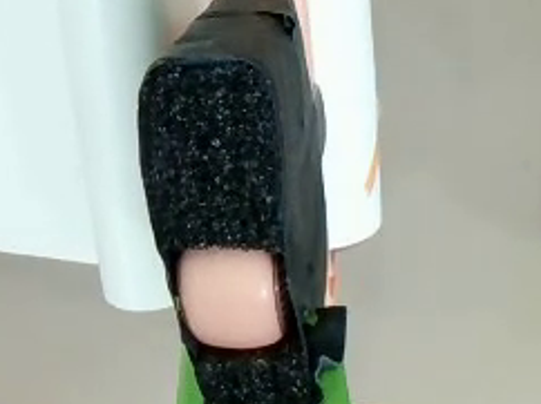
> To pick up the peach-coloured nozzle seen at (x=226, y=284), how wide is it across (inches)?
0.5 in
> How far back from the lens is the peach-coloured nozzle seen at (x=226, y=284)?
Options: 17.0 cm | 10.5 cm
10.5 cm
